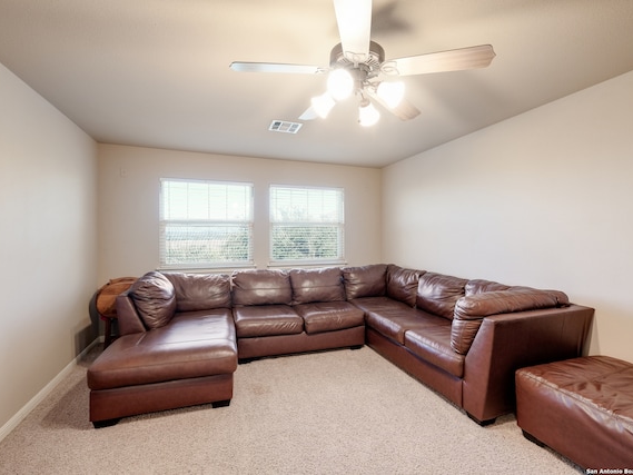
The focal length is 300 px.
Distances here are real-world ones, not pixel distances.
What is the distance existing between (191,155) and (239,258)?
163cm

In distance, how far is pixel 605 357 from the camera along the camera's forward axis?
2193 mm

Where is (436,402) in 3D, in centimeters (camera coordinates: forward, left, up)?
(244, -98, -134)

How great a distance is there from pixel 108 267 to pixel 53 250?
1.26 meters

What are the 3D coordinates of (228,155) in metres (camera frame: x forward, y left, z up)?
(4.50, 1.28, 1.21)

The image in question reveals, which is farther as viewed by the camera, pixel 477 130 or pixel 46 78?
pixel 477 130

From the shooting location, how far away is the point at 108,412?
2172mm

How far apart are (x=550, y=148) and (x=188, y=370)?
355cm

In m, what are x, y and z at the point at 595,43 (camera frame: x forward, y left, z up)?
(1.83, -1.73, 1.20)

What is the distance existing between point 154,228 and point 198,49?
2907mm

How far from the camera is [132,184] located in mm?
4132

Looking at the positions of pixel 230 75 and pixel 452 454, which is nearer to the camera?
pixel 452 454

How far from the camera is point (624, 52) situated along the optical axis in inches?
75.3

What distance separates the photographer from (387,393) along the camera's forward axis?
2593mm

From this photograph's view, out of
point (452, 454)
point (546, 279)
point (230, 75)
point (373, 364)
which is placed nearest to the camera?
point (452, 454)

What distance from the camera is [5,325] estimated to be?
220cm

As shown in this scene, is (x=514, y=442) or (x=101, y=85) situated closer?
(x=514, y=442)

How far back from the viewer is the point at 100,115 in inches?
120

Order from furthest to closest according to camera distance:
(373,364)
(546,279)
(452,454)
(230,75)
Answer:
(373,364) > (546,279) > (230,75) > (452,454)

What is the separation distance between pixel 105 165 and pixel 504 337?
4.77m

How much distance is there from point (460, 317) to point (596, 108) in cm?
198

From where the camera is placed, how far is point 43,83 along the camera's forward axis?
8.01 feet

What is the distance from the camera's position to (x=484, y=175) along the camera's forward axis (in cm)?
332
